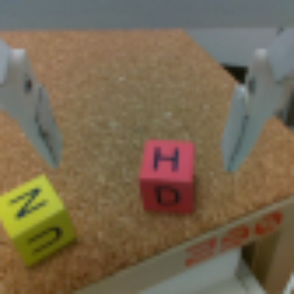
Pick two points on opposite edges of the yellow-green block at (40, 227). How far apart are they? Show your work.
Physical size: about 4.5 cm
Opposite edges: (18, 191), (55, 251)
Size in the image = sqrt((55 - 18)^2 + (251 - 191)^2) = 70 px
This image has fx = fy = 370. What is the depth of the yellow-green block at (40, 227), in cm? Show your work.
Depth = focal length * physical size / size in the image = 370 * 4.5 / 70 = 23.8 cm
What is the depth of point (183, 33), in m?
0.434
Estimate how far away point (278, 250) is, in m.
0.325
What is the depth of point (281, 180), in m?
0.274
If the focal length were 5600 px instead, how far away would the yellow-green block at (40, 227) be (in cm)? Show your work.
Depth = focal length * physical size / size in the image = 5600 * 4.5 / 70 = 360.0 cm
